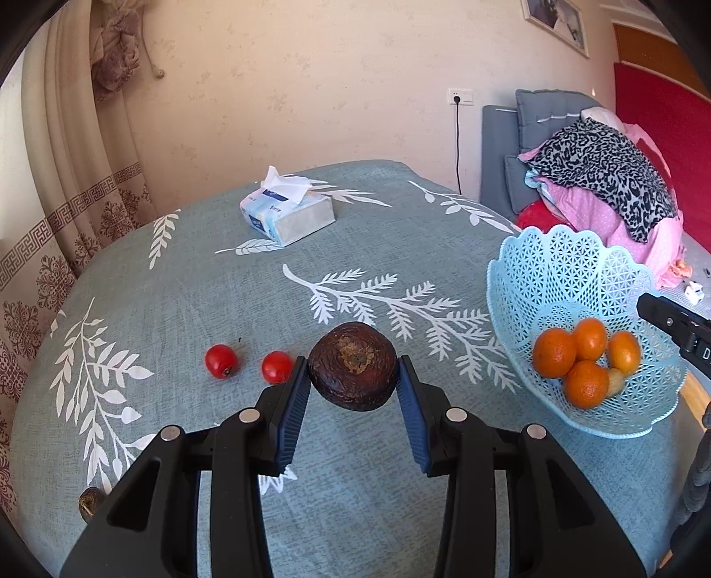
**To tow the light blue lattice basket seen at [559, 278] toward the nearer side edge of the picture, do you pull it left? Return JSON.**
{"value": "no"}

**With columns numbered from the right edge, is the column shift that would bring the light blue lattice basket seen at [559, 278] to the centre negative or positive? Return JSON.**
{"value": "positive"}

